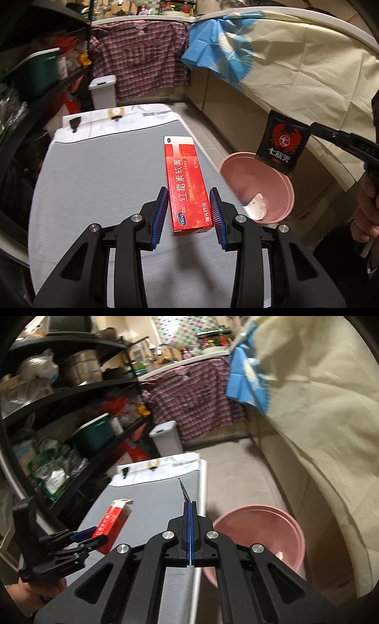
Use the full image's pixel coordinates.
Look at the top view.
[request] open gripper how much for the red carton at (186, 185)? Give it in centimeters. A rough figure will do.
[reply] It measures about 3 cm.
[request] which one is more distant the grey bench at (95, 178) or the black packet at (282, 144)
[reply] The grey bench is further.
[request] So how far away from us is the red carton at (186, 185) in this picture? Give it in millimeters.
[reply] 126 mm, roughly.
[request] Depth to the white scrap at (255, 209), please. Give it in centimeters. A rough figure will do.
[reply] 50 cm or so.
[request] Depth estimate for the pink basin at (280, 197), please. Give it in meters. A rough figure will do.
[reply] 0.40 m from the camera.
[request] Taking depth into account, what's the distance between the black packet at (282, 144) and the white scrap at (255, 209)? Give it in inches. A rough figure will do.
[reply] ~16 in
